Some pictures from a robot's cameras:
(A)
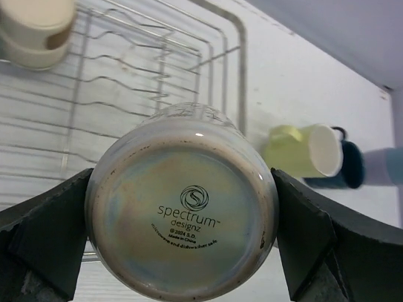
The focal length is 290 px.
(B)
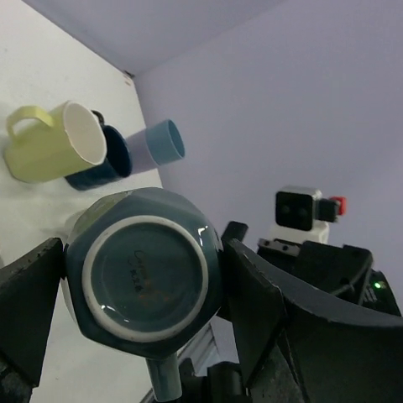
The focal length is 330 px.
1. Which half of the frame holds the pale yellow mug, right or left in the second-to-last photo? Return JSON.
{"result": "right"}
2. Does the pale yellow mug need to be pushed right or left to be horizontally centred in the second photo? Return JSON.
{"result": "right"}
